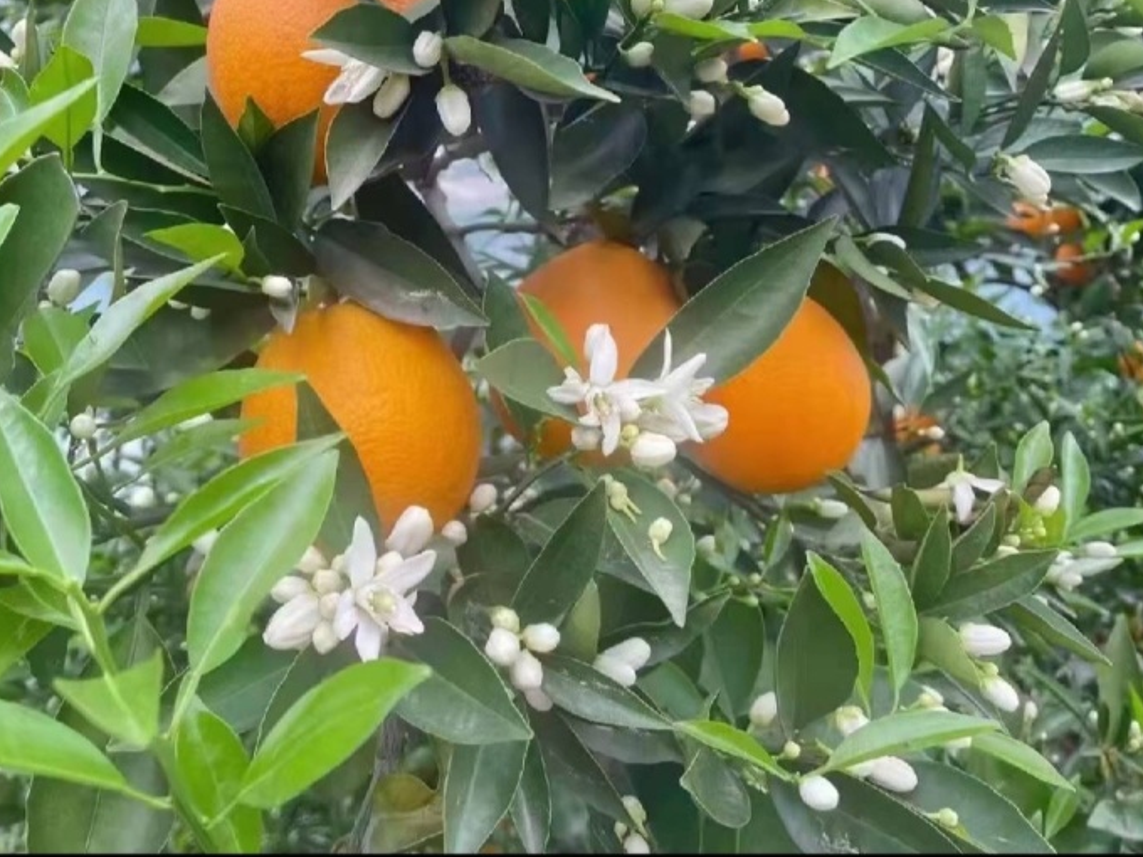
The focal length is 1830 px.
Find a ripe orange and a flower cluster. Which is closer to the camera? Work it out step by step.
Ripe orange: at (284, 27), depth: about 63.0 cm
Flower cluster: at (355, 590), depth: about 55.5 cm
Comparison: 55.5 < 63.0
Answer: flower cluster
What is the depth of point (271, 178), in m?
0.643
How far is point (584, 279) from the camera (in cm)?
70.3
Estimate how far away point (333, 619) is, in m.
0.562
